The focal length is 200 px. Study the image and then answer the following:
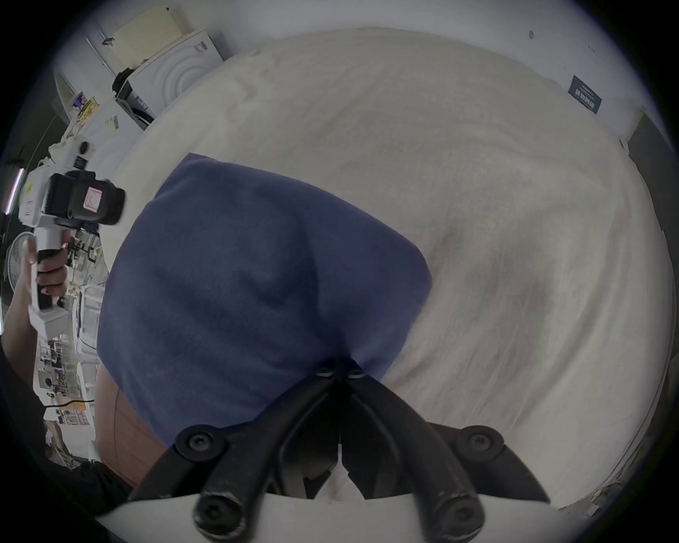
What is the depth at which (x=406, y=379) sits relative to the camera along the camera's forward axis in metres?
0.097

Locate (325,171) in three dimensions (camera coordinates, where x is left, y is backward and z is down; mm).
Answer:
(11, -139, -75)

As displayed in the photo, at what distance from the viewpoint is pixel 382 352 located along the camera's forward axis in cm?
10.3

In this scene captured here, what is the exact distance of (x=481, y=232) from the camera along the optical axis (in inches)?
4.17

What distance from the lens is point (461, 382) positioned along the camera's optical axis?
90 millimetres

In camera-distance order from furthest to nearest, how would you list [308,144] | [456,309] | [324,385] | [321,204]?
[308,144], [321,204], [456,309], [324,385]

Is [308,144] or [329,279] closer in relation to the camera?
[329,279]

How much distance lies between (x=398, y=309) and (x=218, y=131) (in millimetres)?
305

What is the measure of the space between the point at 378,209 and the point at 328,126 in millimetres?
103

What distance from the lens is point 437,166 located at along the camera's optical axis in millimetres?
123

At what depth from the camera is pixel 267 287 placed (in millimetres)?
122

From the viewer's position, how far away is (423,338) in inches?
3.97

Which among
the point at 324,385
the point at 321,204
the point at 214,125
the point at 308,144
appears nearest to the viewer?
the point at 324,385

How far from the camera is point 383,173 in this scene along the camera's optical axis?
0.129 metres

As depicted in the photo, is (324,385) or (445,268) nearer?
(324,385)

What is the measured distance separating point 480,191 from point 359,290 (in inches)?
4.37

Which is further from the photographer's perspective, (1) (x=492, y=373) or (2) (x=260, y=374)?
(2) (x=260, y=374)

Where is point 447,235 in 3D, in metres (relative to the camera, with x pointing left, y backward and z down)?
(-0.066, -0.110, -0.022)

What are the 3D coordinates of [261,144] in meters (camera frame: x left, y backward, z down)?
(0.078, -0.164, -0.126)

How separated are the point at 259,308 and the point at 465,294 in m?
0.126

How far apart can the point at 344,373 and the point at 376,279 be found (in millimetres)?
53

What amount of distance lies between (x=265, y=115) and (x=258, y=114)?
17 mm

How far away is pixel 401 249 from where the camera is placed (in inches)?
4.41
